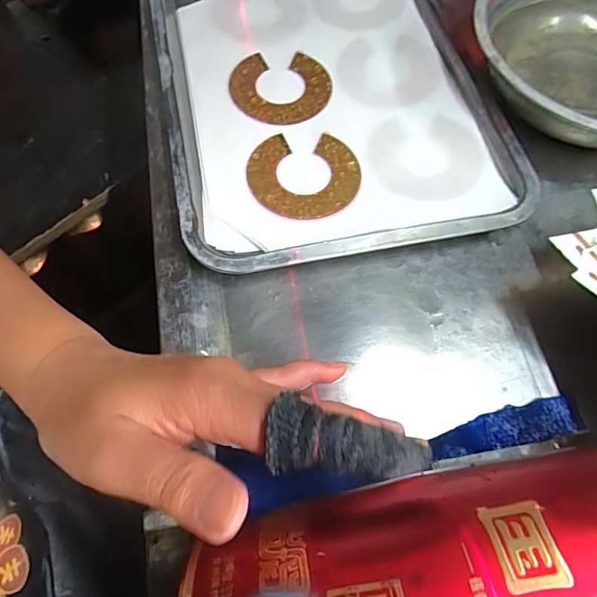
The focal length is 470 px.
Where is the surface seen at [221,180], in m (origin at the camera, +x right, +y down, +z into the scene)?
(-0.058, -0.089, 0.348)

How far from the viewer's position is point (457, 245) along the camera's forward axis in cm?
34.7

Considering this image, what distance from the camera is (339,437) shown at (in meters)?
0.171

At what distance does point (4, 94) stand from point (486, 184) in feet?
2.001

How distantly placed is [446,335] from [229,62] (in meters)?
0.285

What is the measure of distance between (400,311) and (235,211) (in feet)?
0.445

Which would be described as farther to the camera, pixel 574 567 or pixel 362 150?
pixel 362 150

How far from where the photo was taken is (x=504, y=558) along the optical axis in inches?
6.00

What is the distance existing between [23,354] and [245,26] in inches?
13.89

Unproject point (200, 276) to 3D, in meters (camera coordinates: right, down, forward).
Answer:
(-0.067, -0.015, 0.321)

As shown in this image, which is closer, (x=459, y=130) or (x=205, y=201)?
(x=205, y=201)

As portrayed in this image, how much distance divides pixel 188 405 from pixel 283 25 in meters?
0.380

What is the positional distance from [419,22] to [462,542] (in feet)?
1.428

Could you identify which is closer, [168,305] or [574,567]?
[574,567]

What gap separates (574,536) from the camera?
154 millimetres

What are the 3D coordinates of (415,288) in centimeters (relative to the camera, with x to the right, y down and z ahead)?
(8.0, -0.8, 33.1)

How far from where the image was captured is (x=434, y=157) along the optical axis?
0.368 m

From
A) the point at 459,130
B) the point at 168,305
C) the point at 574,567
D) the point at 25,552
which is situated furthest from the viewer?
the point at 459,130

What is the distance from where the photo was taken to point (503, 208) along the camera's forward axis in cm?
34.5

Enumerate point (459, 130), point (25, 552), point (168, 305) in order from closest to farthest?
point (25, 552) < point (168, 305) < point (459, 130)

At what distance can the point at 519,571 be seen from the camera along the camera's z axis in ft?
0.490

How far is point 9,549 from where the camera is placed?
0.220 m

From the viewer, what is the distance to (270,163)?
14.24 inches
